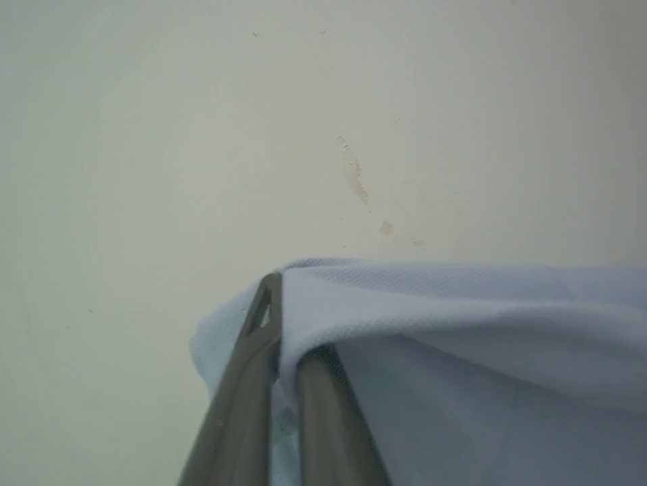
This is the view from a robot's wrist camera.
Prompt: What depth would a depth sensor at the camera report for the spot at (9, 278)? No need to be exact.
Response: 37 cm

Prompt: Need the closer of the spot at (536, 221) and the spot at (80, 358) to the camera.
Response: the spot at (80, 358)

Prompt: How far does the spot at (1, 285) lie from the point of view of this shot? No need to be exact.
Response: 37 cm

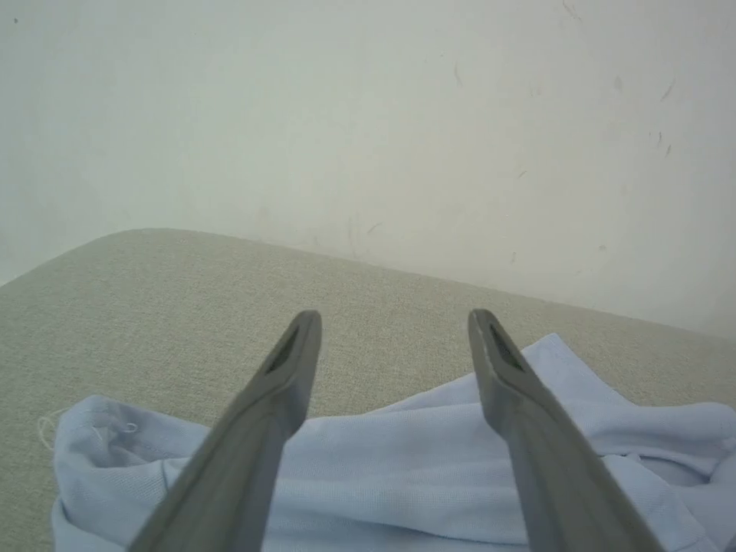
Prompt: What depth would a depth sensor at the camera report for the spot at (357, 290)? No need to be exact.
Response: 41 cm

Prompt: Need the closer of the spot at (449, 133) and the spot at (211, 277) to the camera.
Response: the spot at (211, 277)

Prompt: How far does the spot at (626, 379) lie from the point of view of this shot? No need to be exact.
Response: 31 cm

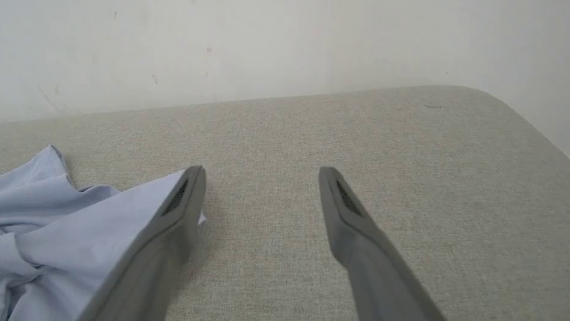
Prompt: What depth would a depth sensor at the camera report for the spot at (348, 95)? No need to be exact.
Response: 46 cm

Prompt: Need the closer of the spot at (501, 268) and the spot at (15, 113) to the camera.
Response: the spot at (501, 268)

Prompt: How far does the spot at (419, 142) lie from the point of view of this shot? No need to be exact.
Response: 34 cm

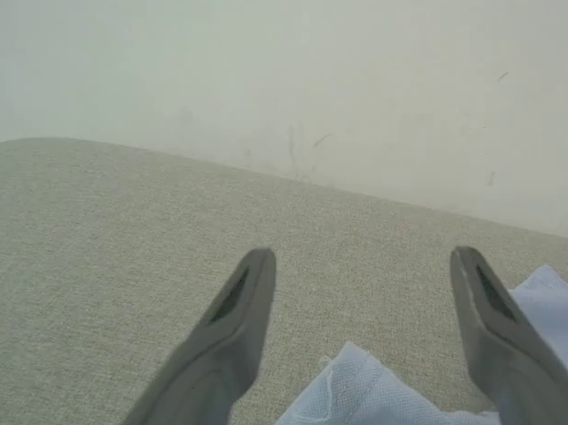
Prompt: What depth would a depth sensor at the camera report for the spot at (323, 314)? No need to be exact.
Response: 28 cm

Prompt: Need the closer of the spot at (549, 256) and the spot at (403, 339) to the camera.
Response: the spot at (403, 339)

Prompt: How far does the spot at (313, 326) lie from the point of view of this shot? No need to be exact.
Response: 27 cm

